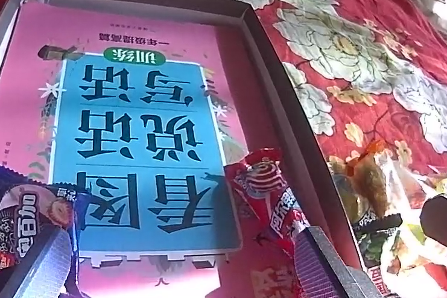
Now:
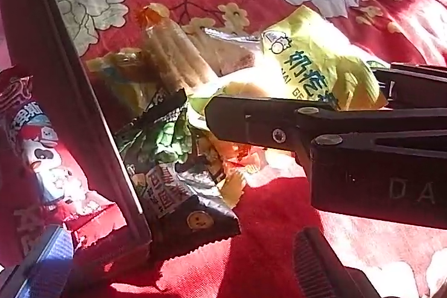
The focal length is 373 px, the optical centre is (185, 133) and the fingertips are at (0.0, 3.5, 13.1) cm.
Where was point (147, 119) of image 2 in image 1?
[370, 228]
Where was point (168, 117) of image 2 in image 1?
[389, 232]
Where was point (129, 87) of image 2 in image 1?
[353, 197]
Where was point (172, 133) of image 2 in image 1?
[391, 244]
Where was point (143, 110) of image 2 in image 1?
[363, 219]
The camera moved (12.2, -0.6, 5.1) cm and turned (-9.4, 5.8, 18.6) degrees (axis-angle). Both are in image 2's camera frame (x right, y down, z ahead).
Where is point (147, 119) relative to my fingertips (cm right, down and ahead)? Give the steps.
In image 1: (370, 228)
Lens distortion: too large to triangulate
Estimated depth ≈ 17.5 cm
Right of the camera = (x - centre x) · depth / focal length = (147 - 185) · 17.5 / 373 = -1.8 cm
Down from the camera = (y - centre y) · depth / focal length = (119 - 133) · 17.5 / 373 = -0.7 cm
From the fingertips = (right, down, depth) - fingertips = (-1.8, -0.7, 17.5) - (0.0, 3.5, 13.1) = (-1.8, -4.2, 4.4) cm
Would closing now pinch that exact spot? no
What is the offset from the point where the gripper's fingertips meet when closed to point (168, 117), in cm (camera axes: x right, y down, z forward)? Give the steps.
In image 1: (389, 232)
Lens distortion: too large to triangulate
Estimated depth ≈ 16.7 cm
Right of the camera = (x - centre x) · depth / focal length = (168 - 185) · 16.7 / 373 = -0.8 cm
Down from the camera = (y - centre y) · depth / focal length = (117 - 133) · 16.7 / 373 = -0.7 cm
From the fingertips = (right, down, depth) - fingertips = (-0.8, -0.7, 16.7) - (0.0, 3.5, 13.1) = (-0.8, -4.2, 3.6) cm
Would closing now pinch that exact spot? no
